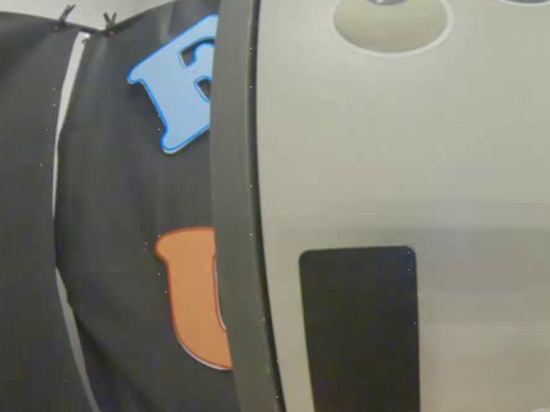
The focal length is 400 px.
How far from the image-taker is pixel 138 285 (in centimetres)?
85.6

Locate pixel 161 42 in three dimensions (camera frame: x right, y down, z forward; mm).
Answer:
(-326, -517, 945)

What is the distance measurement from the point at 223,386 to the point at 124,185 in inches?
22.49

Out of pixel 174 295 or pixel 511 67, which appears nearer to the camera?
pixel 511 67

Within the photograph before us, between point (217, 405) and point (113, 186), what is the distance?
2.051 feet

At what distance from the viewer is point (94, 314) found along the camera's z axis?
87.5 centimetres

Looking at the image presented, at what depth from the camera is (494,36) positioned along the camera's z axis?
148 millimetres

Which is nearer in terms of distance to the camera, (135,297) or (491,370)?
(491,370)

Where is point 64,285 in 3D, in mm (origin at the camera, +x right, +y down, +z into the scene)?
(-554, 190, 900)

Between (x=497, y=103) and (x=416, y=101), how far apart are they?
0.037m

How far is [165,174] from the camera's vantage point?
875 mm

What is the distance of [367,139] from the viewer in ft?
0.468

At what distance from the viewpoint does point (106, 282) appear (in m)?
0.878

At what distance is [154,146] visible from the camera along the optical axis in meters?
0.893

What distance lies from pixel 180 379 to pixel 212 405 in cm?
9.9

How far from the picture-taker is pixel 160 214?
86.5cm
